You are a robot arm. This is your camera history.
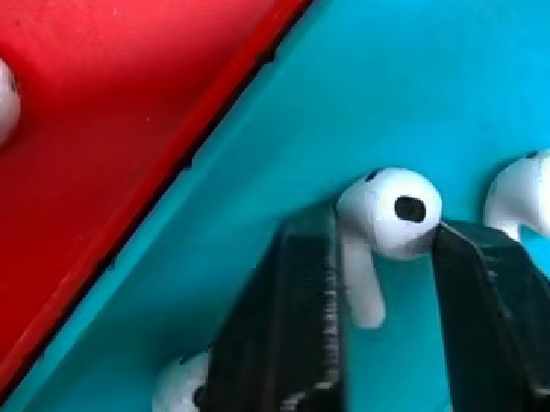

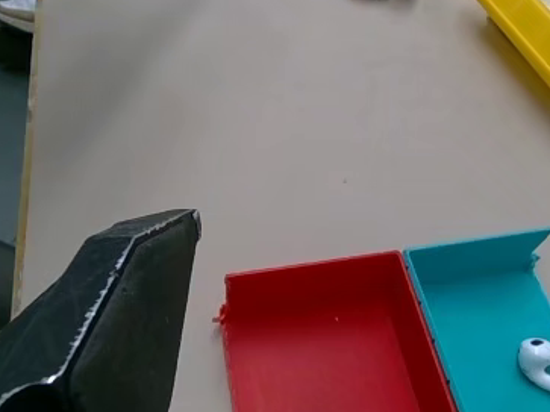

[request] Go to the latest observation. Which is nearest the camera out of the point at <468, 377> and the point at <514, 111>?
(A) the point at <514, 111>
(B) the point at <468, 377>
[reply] (B)
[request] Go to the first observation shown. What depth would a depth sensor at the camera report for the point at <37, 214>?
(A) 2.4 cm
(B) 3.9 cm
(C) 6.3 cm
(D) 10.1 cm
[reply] (D)
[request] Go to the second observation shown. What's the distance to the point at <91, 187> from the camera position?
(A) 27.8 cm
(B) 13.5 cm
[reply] (A)
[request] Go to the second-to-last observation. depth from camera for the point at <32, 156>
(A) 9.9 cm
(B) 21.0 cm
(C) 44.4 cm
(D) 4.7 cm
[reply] (A)
